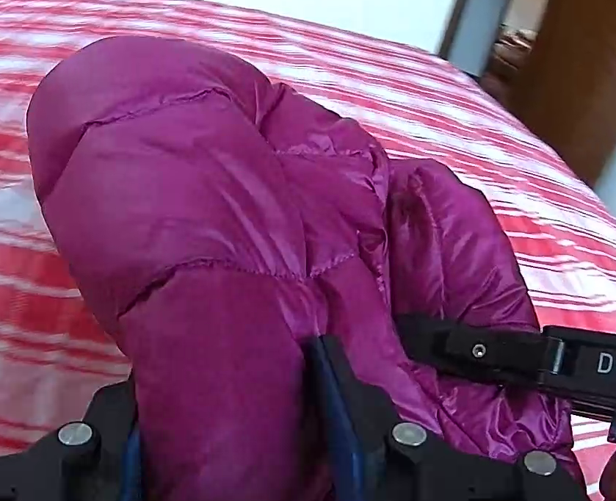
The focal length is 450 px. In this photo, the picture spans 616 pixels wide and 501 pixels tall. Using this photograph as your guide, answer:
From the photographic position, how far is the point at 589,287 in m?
0.452

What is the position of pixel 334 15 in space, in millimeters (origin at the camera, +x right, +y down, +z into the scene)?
(159, -1119, 1956)

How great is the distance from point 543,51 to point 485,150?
225.9cm

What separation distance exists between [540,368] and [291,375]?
0.123m

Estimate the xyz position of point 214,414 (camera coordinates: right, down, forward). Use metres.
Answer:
(-0.019, 0.036, 0.093)

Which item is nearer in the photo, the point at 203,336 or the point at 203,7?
the point at 203,336

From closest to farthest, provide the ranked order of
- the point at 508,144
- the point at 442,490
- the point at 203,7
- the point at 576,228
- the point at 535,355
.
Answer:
the point at 442,490 → the point at 535,355 → the point at 576,228 → the point at 508,144 → the point at 203,7

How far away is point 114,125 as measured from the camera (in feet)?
0.393

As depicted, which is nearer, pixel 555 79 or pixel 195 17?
pixel 195 17

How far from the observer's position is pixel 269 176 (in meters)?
0.141

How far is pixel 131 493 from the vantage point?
2.71 inches

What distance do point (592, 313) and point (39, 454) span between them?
19.76 inches

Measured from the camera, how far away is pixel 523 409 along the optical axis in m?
0.185

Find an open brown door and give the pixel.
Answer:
[609,17]

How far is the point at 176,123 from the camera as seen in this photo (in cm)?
12.9

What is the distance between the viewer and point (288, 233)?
139mm

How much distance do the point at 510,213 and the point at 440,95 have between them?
407 millimetres

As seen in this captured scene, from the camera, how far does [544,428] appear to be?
0.599ft
